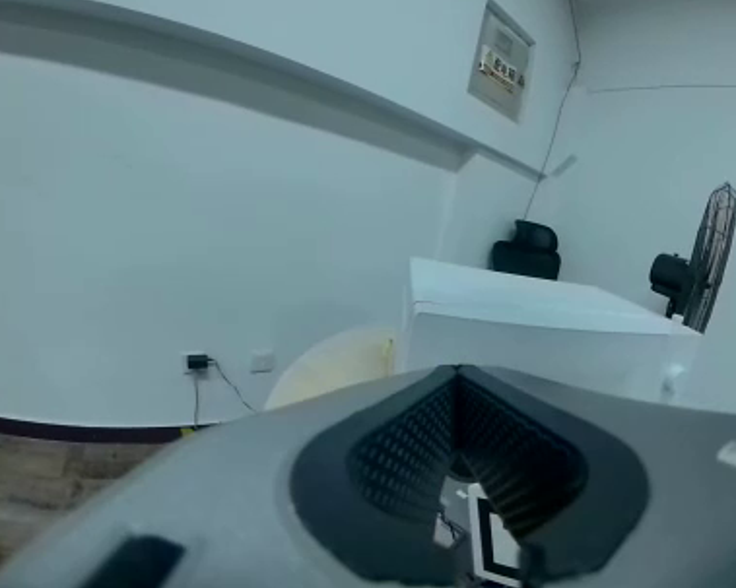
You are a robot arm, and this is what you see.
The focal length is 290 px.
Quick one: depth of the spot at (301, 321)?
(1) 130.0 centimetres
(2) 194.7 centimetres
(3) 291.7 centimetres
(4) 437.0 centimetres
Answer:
1
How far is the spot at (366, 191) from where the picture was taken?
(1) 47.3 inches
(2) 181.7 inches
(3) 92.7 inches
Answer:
1
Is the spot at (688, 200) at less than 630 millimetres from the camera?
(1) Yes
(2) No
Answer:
2
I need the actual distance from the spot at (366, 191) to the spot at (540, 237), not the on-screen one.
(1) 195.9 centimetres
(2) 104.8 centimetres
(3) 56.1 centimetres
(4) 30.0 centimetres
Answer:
2
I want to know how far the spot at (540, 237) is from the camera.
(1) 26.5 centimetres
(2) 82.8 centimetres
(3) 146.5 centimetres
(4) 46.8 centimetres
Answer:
3
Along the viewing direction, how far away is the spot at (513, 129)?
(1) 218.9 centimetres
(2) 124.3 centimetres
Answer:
2
